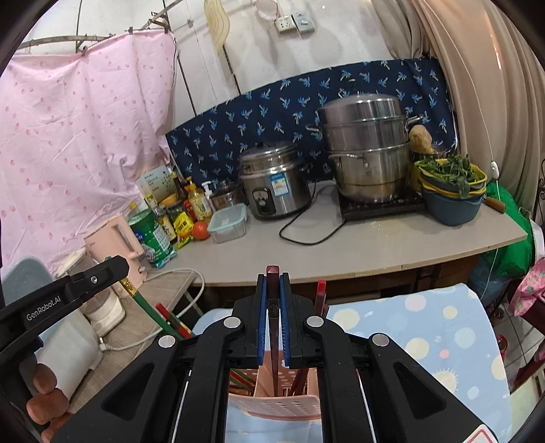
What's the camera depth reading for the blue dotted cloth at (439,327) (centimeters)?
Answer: 27.0
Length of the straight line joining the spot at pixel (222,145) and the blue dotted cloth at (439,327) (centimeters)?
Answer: 108.6
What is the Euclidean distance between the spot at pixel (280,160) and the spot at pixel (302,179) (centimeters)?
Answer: 11.7
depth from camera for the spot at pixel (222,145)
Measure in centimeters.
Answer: 97.7
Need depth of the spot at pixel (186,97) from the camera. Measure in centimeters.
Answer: 95.6
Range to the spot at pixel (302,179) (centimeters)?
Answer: 76.0
